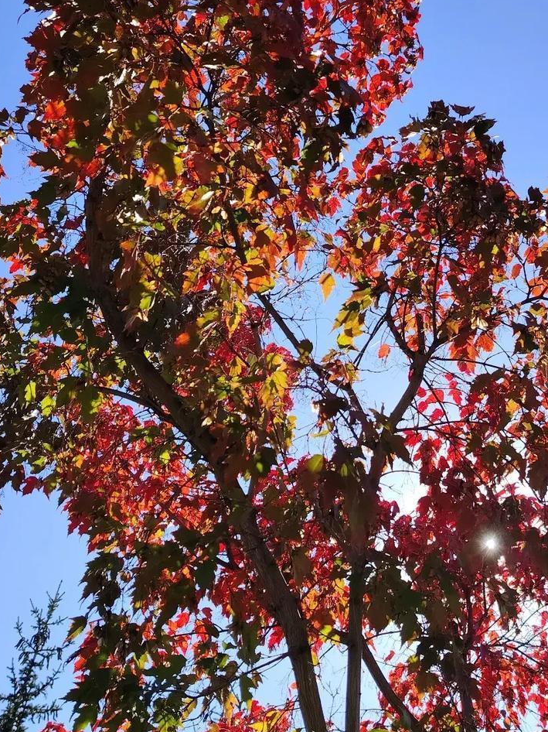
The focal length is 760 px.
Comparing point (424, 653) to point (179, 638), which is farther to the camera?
point (179, 638)

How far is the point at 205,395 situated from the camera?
3605 mm

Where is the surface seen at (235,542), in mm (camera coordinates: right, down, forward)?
(-185, 860, 3742)

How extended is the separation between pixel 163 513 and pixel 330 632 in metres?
1.43

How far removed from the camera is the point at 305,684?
349 centimetres

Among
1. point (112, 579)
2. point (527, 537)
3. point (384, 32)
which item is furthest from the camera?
point (384, 32)

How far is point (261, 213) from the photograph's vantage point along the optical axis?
4.19m

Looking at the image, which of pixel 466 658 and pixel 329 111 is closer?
pixel 329 111

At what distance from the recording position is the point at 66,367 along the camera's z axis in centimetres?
471

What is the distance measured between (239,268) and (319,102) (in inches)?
36.0

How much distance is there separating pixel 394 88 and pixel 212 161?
6.01ft

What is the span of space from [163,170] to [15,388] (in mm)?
1982

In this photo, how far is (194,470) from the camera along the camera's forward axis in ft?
14.3

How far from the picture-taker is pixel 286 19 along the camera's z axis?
3.26 m

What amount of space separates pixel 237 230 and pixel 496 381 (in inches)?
71.5

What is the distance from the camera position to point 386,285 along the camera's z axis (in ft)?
15.0

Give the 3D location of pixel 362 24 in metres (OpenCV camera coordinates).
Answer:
(0.52, -2.00, 4.43)

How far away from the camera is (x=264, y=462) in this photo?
11.2ft

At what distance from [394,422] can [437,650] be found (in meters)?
1.21

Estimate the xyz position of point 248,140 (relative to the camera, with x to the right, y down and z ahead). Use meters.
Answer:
(-0.13, -1.16, 3.95)

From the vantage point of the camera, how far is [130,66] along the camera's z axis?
9.99 ft

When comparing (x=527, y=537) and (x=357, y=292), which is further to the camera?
(x=357, y=292)

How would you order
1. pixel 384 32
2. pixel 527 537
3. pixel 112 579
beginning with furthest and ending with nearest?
pixel 384 32 → pixel 112 579 → pixel 527 537
